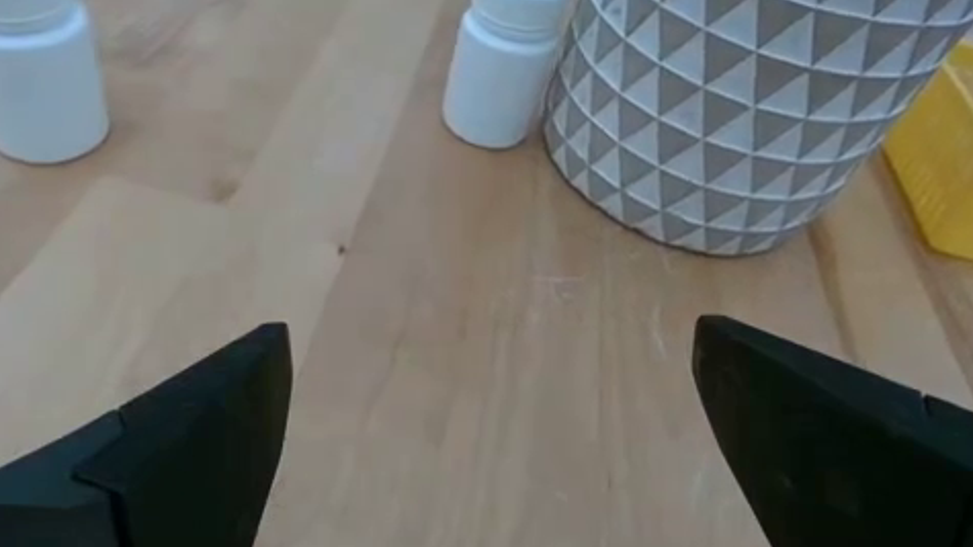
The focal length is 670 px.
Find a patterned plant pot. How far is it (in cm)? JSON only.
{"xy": [765, 31], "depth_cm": 20.1}
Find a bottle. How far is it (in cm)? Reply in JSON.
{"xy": [19, 21], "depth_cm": 20.2}
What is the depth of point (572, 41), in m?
0.26
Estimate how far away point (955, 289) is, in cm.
28.1
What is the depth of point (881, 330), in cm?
25.5
